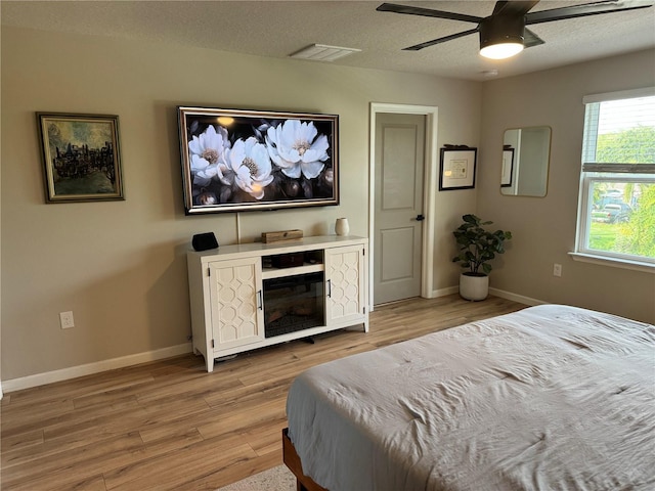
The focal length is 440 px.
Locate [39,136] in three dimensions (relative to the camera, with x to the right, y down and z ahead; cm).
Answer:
(-189, -71, 290)

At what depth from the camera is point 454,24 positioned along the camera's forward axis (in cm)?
282

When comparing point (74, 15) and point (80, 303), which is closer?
point (74, 15)

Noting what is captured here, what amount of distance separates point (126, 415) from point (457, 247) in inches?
150

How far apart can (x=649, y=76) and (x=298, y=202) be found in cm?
304

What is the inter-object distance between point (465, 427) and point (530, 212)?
3666mm

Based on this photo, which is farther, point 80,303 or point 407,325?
point 407,325

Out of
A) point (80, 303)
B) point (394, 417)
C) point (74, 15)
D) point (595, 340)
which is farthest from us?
point (80, 303)

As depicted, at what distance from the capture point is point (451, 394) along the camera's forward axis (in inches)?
66.1

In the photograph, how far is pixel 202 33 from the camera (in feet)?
9.77

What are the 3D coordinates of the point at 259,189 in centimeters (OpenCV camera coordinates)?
(-56, -46, 366)

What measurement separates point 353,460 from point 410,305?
11.2 feet

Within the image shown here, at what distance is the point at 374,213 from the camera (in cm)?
454

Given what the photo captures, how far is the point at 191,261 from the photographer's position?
335 cm

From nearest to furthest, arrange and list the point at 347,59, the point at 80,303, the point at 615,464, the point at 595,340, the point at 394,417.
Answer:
1. the point at 615,464
2. the point at 394,417
3. the point at 595,340
4. the point at 80,303
5. the point at 347,59

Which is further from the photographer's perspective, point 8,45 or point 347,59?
point 347,59

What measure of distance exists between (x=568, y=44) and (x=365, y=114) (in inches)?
67.8

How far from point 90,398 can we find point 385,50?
328 cm

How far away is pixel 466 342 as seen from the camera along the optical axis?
2.17 meters

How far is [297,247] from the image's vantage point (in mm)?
3559

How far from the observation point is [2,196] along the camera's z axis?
9.36 ft

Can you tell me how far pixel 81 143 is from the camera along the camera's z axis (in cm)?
302

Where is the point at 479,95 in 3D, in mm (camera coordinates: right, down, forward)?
(1707, -1684, 4980)
